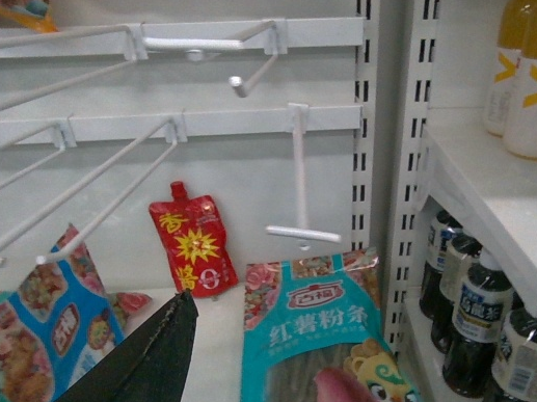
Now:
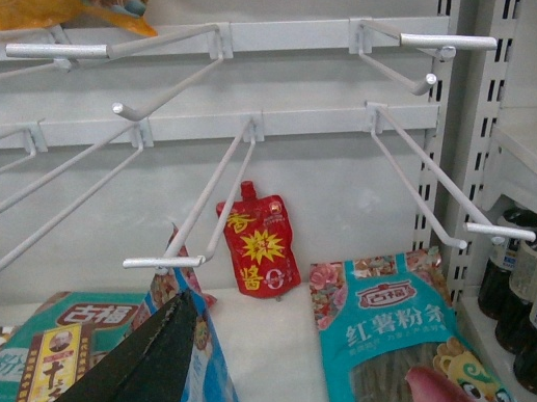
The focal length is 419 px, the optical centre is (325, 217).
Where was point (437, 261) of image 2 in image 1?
[374, 261]
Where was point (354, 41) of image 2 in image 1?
[268, 41]
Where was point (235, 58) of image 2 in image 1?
[151, 59]
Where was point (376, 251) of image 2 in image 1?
[314, 252]
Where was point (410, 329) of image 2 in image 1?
[330, 330]
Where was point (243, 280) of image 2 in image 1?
[179, 280]
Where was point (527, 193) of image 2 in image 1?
[445, 194]
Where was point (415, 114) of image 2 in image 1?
[338, 115]
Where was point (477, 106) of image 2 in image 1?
[405, 106]
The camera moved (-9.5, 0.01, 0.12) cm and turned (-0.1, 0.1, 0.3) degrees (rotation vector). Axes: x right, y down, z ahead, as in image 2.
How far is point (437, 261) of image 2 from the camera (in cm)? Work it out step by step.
In image 1: (374, 261)
Lens distortion: small
Corrected for the turn = (374, 261) rotated by (0.1, -0.1, -0.3) degrees = (373, 260)
Parallax in x = 373 − 437 = -64 px
Pixels from centre = 373 − 325 = 48 px
Depth = (focal length × move right − pixels from centre × move ahead) ÷ parallax = (419 × (-9.5) − 48 × 0.12) ÷ (-64) = (-3980.5 − 5.76) ÷ (-64) = -3986.26 ÷ (-64) = 62.3 cm
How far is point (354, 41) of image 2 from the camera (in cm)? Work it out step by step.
In image 1: (268, 41)
Lens distortion: small
Corrected for the turn = (268, 41) rotated by (0.1, -0.1, -0.3) degrees = (266, 40)
Parallax in x = 266 − 354 = -88 px
Pixels from centre = 266 − 325 = -59 px
Depth = (focal length × move right − pixels from centre × move ahead) ÷ parallax = (419 × (-9.5) − (-59) × 0.12) ÷ (-88) = (-3980.5 − (-7.08)) ÷ (-88) = -3973.42 ÷ (-88) = 45.2 cm
